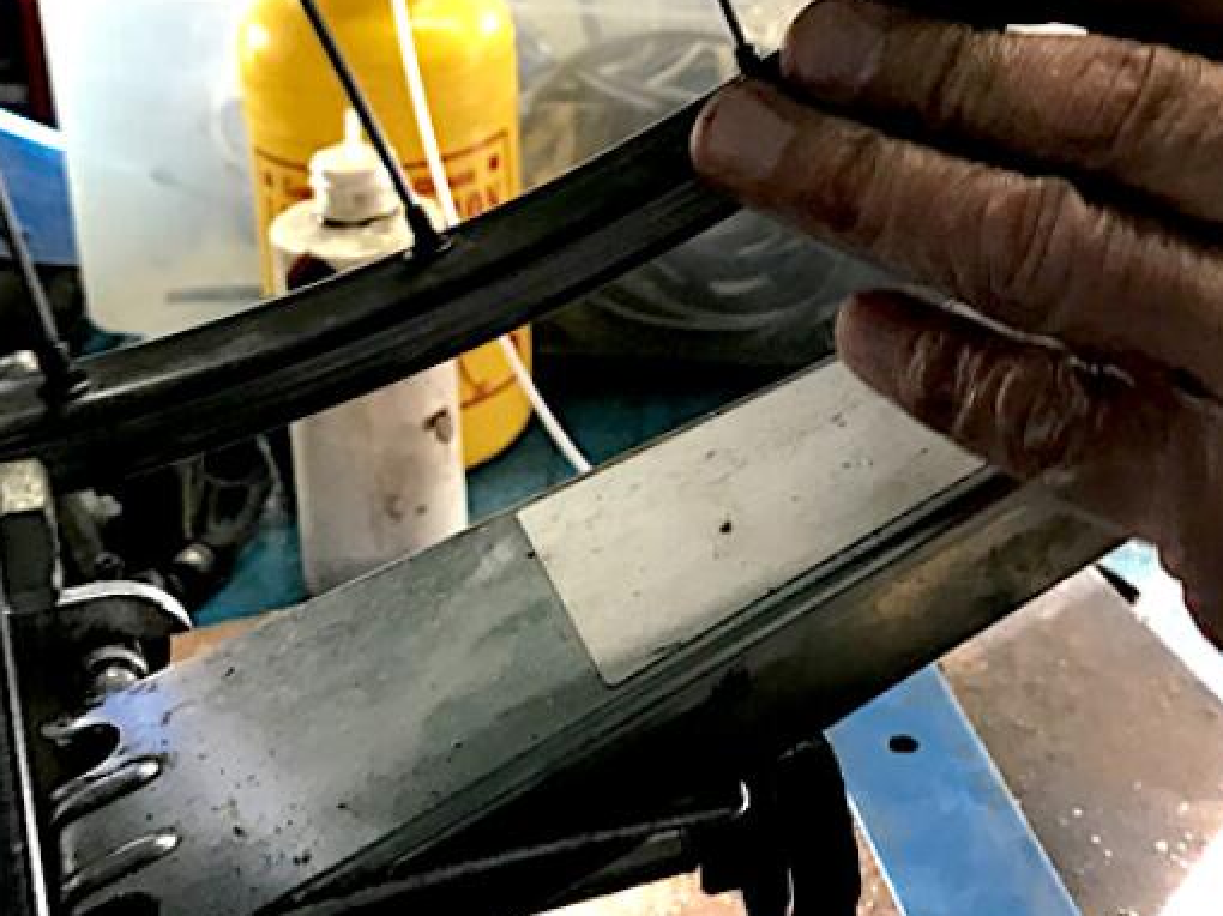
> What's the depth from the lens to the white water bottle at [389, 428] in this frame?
It's 89.5 cm away.
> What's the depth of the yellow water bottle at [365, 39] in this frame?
It's 95.7 cm away.
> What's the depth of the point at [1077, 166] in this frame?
It's 50.4 cm away.
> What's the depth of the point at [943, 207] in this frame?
It's 50.4 cm away.
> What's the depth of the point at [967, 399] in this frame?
It's 52.9 cm away.
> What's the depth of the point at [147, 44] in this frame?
It's 105.7 cm away.
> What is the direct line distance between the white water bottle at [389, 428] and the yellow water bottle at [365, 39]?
The distance is about 14.4 cm.
